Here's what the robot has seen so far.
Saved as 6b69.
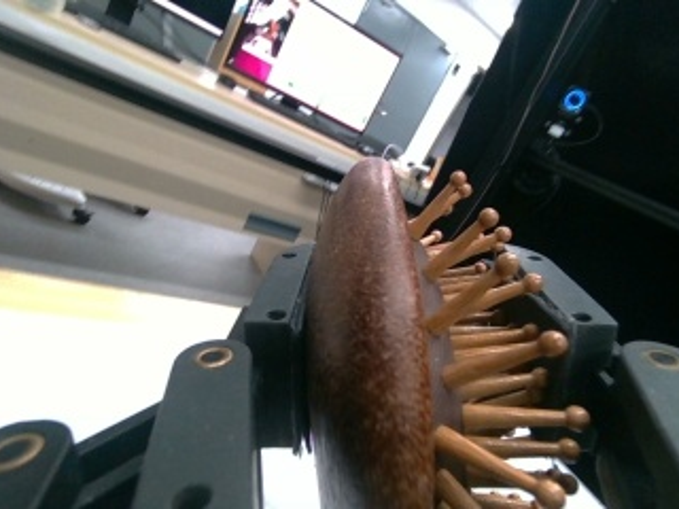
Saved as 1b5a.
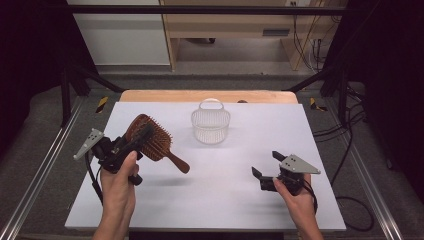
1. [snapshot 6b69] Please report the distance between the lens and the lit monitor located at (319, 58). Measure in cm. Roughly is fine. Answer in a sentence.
Relative to the camera, the lit monitor located at (319, 58) sits at a depth of 174 cm.
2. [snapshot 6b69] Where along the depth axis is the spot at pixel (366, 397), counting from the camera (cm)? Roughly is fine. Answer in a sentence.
The depth of the spot at pixel (366, 397) is 7 cm.
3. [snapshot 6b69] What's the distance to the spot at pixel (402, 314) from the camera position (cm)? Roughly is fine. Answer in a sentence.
Seen from the camera, the spot at pixel (402, 314) lies at a depth of 7 cm.
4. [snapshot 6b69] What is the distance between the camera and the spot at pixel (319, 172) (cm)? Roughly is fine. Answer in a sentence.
The range from the camera to the spot at pixel (319, 172) is 126 cm.
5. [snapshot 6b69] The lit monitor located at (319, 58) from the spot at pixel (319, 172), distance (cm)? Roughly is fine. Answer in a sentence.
Measured in 3D, the distance from the lit monitor located at (319, 58) to the spot at pixel (319, 172) is 71 cm.
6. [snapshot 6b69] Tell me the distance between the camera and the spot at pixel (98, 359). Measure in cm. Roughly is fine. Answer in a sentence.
The distance between the lens and the spot at pixel (98, 359) is 38 cm.
